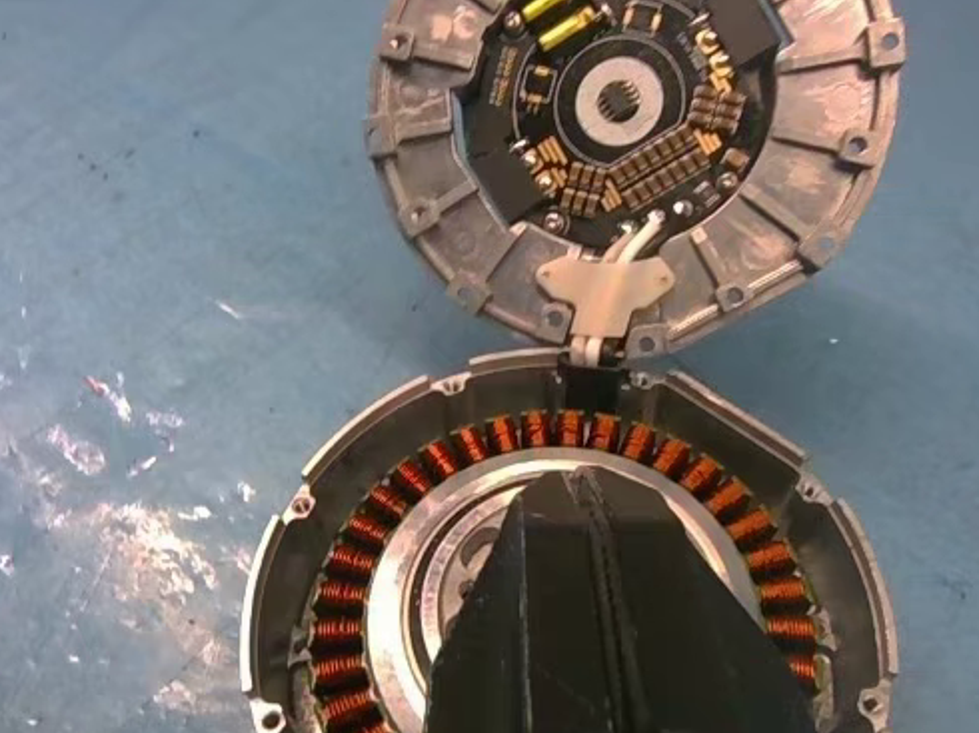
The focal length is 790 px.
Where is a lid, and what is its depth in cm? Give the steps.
Pixel: (628, 128)
Edges: (368, 145), (888, 145)
Span in the image = 888 - 368 = 520 px
Actual span ≈ 9.1 cm
Depth = focal length × actual span / span in the image = 790 × 9.1 / 520 = 13.8 cm
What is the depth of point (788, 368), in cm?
18.3
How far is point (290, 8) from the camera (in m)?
0.287
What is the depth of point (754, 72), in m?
0.140
